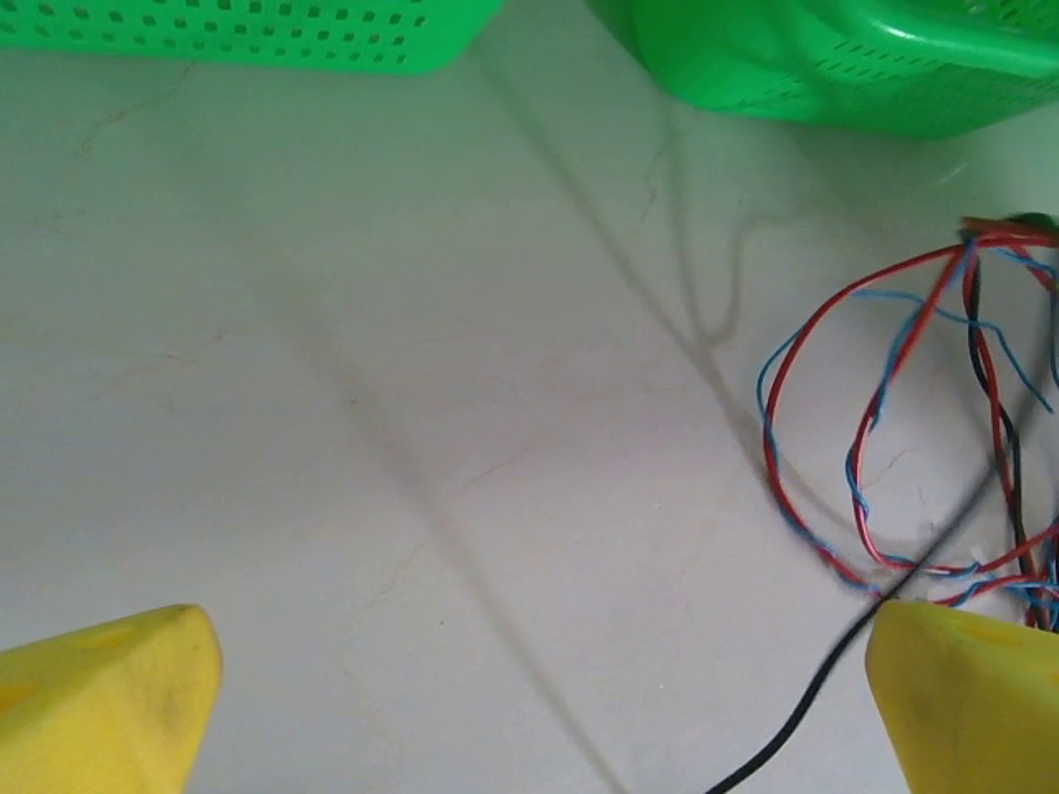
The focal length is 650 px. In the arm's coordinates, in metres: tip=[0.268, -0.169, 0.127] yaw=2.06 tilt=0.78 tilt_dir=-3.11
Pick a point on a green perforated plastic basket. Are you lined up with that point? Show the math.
Green perforated plastic basket: pixel (399, 37)
Going straight down, the gripper lands at: (392, 593)
Gap right in the picture ~ -0.011 m
Gap up in the picture ~ 0.164 m
Picture right, in the arm's axes = (cos(yaw), sin(yaw)) = (cos(2.06), sin(2.06)) = (-0.470, 0.883)
Picture up, in the arm's axes = (-sin(yaw), cos(yaw)) = (-0.883, -0.470)
Move = gap right * picture right + gap up * picture up = -0.011 * (-0.470, 0.883) + 0.164 * (-0.883, -0.470) = (-0.140, -0.087) m
Target = tip + move = (0.268, -0.169) + (-0.140, -0.087) = (0.128, -0.256) m
Distance to move = sqrt((-0.140)**2 + (-0.087)**2) = 0.165 m
Lined up (within 0.02 m)? 0.165 >= 0.02, so no
